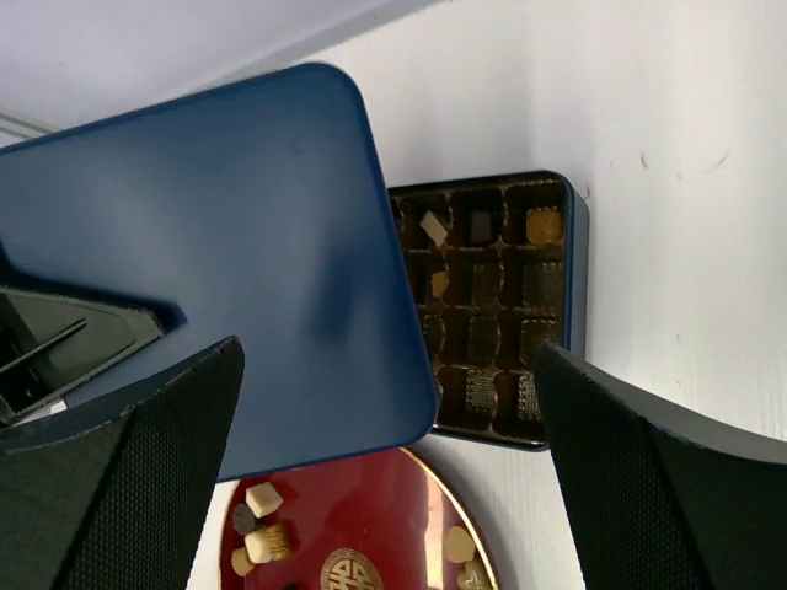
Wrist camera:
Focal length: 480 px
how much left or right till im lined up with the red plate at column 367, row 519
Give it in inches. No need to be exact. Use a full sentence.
The TCP must translate sideways to align with the red plate, by 1 inch left.
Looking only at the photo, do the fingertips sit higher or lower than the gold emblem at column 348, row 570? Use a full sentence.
In the photo, the fingertips appear higher than the gold emblem at column 348, row 570.
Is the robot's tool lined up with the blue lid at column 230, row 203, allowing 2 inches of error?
no
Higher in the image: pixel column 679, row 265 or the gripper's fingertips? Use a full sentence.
Pixel column 679, row 265 is higher in the image.
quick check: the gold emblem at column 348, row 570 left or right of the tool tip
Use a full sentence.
To grasp the gold emblem at column 348, row 570, the jaws have to slide left.
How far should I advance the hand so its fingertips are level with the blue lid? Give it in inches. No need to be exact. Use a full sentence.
Along where the gripper points, the separation between its tips and the blue lid is 4 inches.
